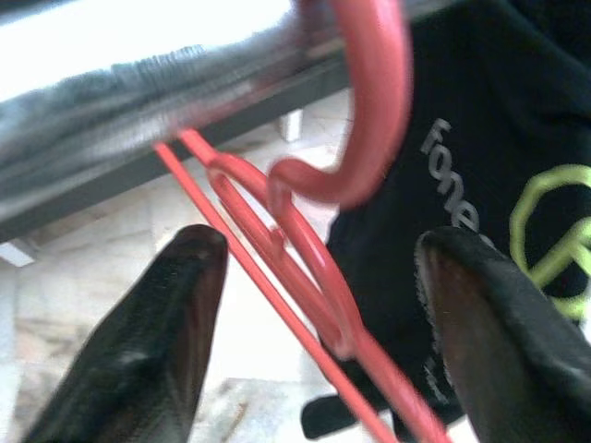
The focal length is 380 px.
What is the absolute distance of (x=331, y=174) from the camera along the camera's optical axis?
77mm

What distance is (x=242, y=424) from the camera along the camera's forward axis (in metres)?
0.746

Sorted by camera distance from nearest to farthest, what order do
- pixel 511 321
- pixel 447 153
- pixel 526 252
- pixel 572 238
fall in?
pixel 511 321
pixel 572 238
pixel 526 252
pixel 447 153

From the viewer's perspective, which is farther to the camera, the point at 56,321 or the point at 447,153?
the point at 56,321

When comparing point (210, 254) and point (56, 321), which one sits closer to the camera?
point (210, 254)

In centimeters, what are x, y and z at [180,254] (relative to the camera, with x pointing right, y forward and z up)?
(-2.5, 7.7, -0.7)

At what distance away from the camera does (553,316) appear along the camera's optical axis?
5.9 cm

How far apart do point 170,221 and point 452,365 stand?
0.946 m

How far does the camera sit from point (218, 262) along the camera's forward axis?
0.090m

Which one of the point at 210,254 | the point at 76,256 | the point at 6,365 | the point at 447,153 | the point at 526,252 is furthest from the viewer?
the point at 76,256

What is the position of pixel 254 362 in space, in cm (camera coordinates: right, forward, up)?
(-10.1, 80.3, -30.1)

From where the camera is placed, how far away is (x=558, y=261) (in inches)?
8.13

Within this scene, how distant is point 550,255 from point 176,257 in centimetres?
21.7

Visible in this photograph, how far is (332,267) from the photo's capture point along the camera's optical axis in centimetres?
12.1

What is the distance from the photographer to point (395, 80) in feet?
0.199

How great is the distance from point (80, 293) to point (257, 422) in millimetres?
497

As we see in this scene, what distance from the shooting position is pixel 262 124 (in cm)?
77.3

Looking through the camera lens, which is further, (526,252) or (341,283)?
(526,252)

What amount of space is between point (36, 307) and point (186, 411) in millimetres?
981

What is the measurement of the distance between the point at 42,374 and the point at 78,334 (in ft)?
0.315

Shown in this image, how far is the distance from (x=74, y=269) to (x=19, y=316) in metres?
0.144

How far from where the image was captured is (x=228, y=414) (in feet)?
2.466

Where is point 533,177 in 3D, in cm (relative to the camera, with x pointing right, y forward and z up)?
(14.1, 22.6, 2.7)
